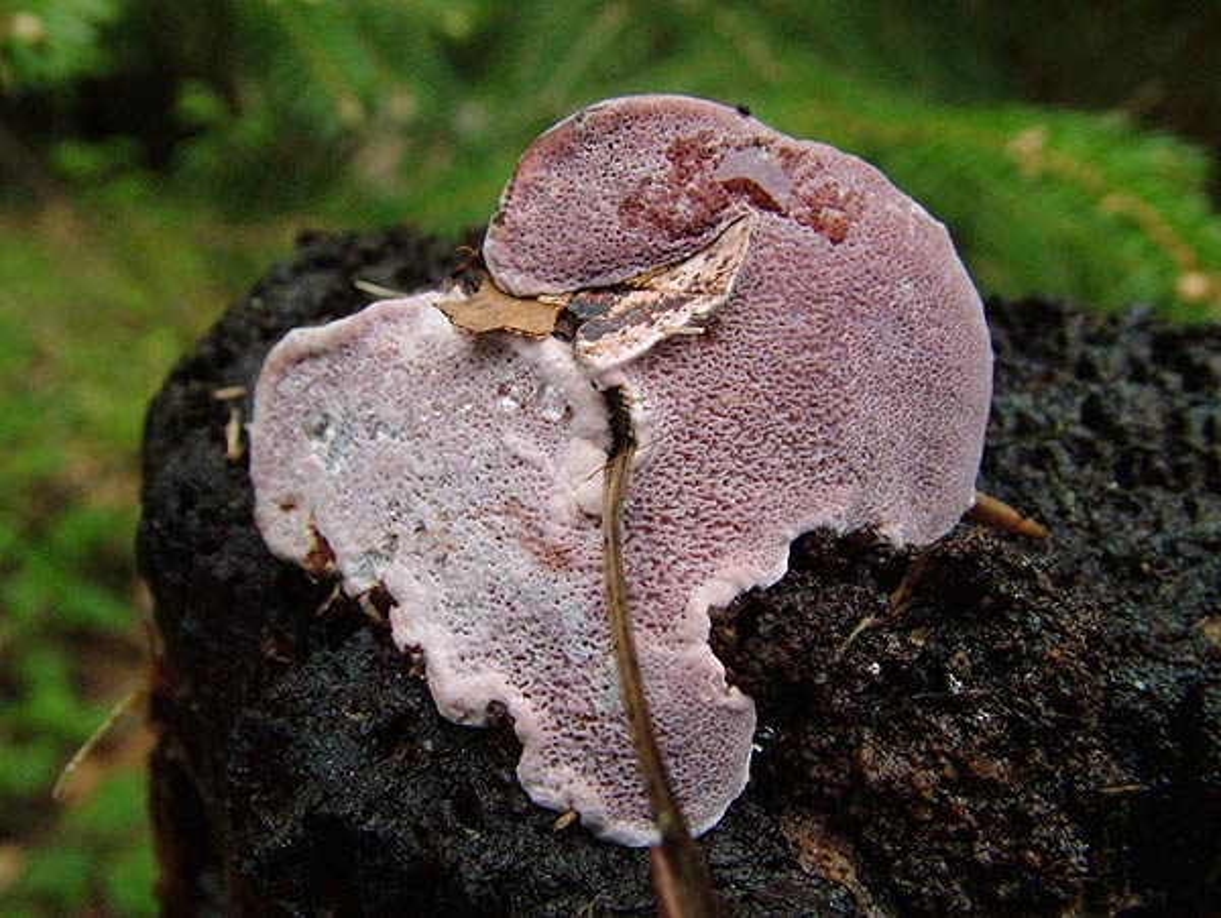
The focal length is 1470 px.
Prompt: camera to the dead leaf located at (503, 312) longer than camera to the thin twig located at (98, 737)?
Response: no

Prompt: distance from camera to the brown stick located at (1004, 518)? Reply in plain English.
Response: Maybe 146 mm.

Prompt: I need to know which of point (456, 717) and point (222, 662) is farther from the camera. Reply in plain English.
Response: point (222, 662)

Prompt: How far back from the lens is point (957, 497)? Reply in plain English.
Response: I'd estimate 140 mm.

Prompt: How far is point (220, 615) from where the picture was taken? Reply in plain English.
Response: The camera is 148 mm from point (220, 615).

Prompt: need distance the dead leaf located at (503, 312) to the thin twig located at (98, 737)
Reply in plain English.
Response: Roughly 66 mm.

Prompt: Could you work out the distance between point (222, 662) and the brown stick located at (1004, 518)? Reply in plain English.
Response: My estimate is 80 mm.

